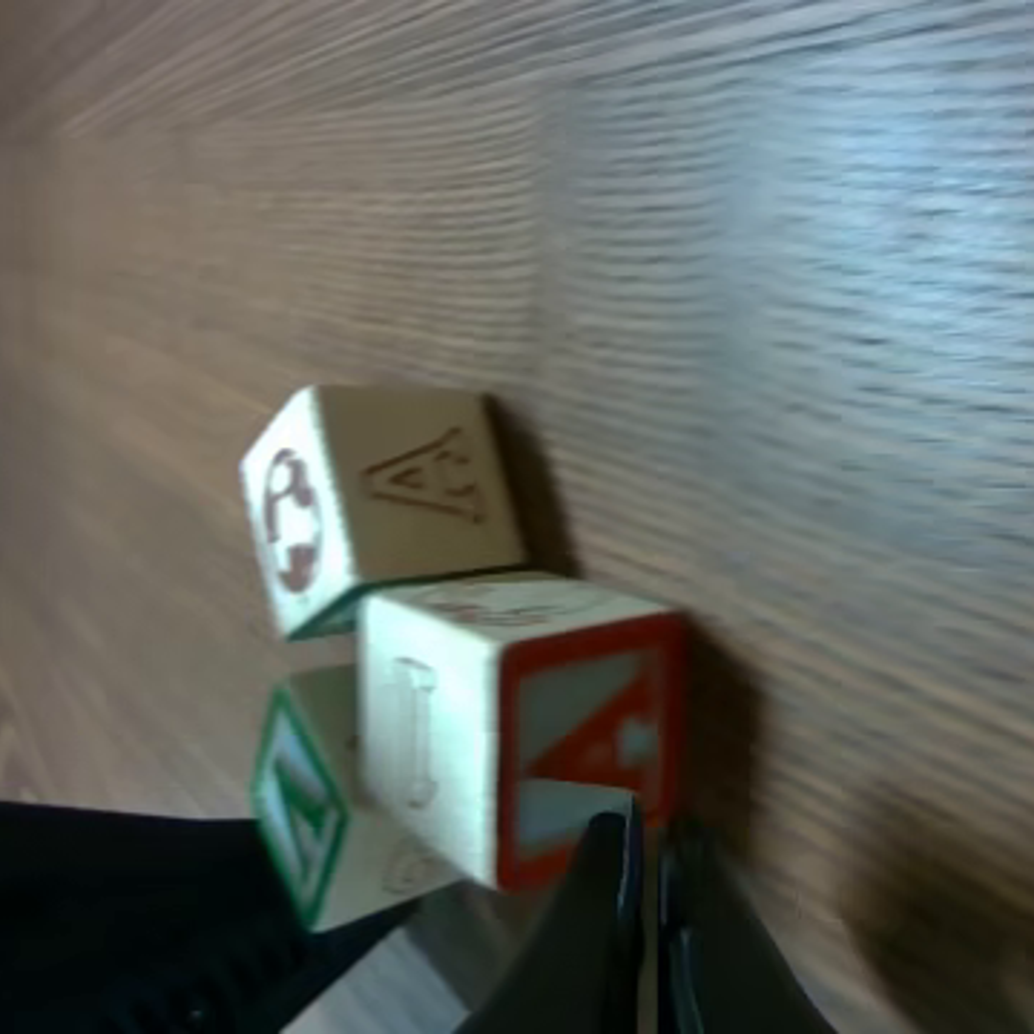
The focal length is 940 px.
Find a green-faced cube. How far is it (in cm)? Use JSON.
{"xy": [354, 865], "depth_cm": 13.3}
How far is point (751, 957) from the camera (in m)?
0.06
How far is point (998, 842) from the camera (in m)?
0.09
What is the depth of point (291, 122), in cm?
19.7
